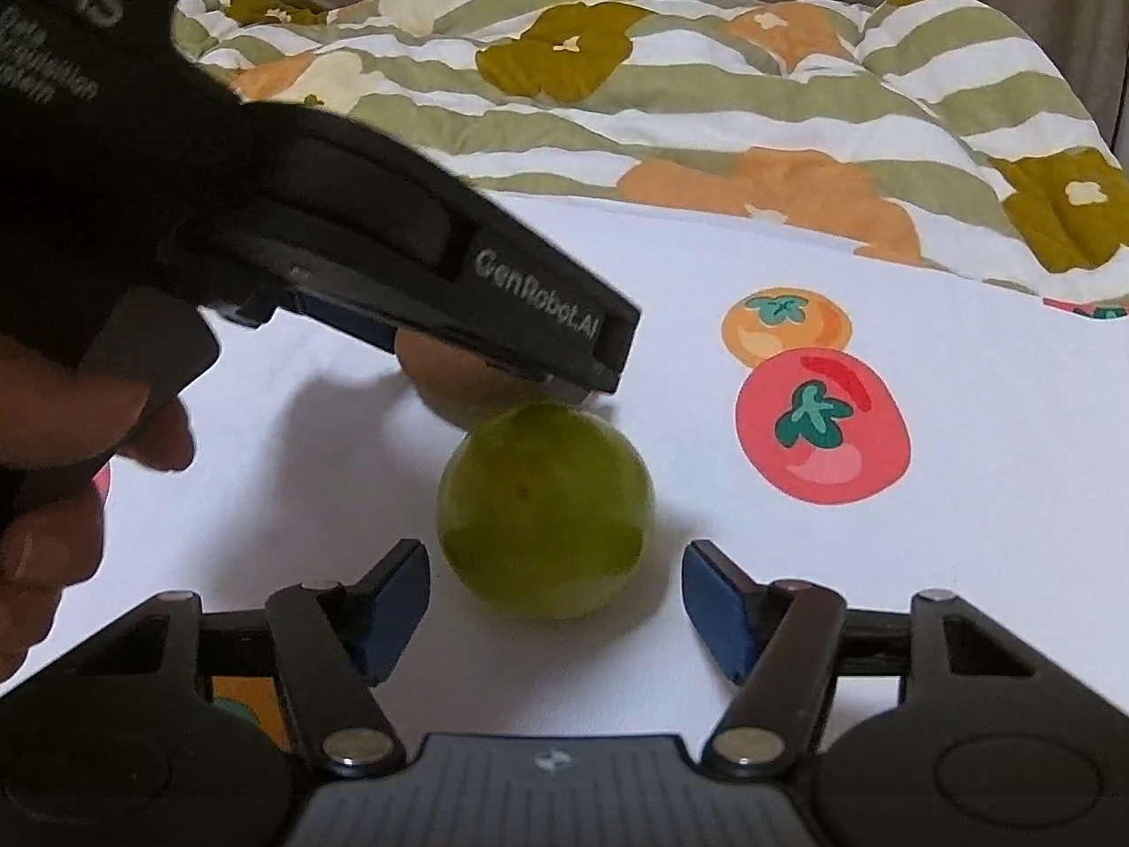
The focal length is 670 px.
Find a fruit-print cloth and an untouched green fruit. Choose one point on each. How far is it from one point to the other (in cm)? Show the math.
Fruit-print cloth: pixel (1001, 516), depth ≈ 16.9 cm
Untouched green fruit: pixel (544, 507), depth ≈ 14.0 cm
Offset in the image plane ≈ 14.1 cm
Depth offset = 16.9 − 14.0 = 2.9 cm
Distance = √(offset in the image plane² + depth offset²) = √(14.1² + 2.9²) = 14.4 cm
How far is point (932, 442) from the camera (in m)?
0.191
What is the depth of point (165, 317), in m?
0.097
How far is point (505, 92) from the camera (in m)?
0.830
